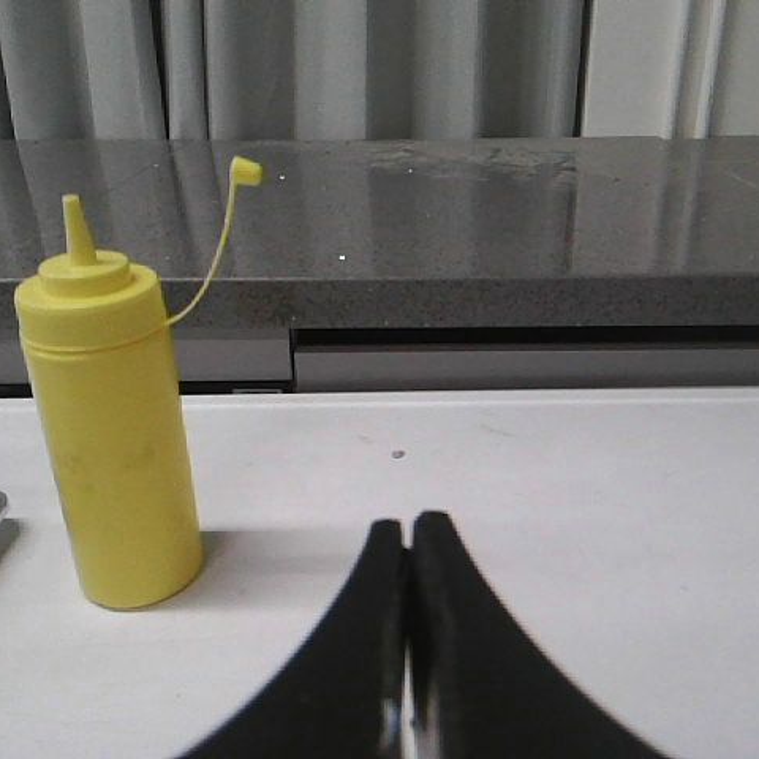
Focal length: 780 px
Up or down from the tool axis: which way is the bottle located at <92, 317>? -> down
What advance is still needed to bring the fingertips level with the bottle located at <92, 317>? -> roughly 21.5cm
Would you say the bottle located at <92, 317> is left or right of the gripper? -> left
